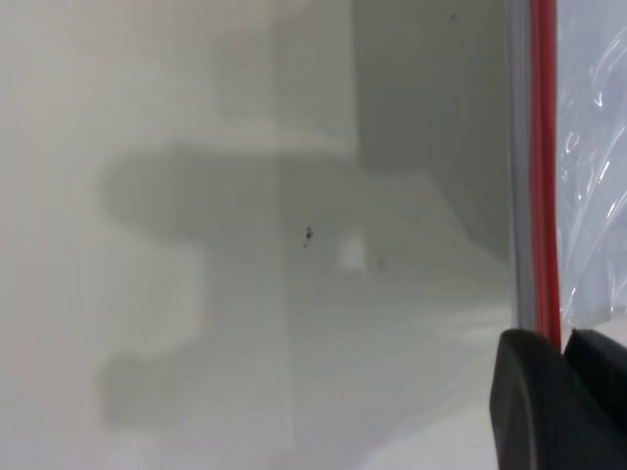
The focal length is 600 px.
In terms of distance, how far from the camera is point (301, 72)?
218 mm

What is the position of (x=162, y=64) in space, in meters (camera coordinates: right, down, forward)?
(-0.055, -0.063, 0.212)

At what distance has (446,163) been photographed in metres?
0.23

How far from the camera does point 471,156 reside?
23.3 centimetres

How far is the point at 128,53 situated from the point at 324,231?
0.09m

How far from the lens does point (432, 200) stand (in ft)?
0.76

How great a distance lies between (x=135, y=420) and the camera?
221 millimetres

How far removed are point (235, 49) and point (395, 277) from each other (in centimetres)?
10.2

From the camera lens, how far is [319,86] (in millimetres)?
219

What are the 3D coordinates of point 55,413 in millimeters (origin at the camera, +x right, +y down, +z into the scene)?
(-94, 61, 216)

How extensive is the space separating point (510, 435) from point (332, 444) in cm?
13.8

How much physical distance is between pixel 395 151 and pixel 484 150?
0.04 meters

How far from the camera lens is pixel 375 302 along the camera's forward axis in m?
0.23

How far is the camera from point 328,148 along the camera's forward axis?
0.22 metres
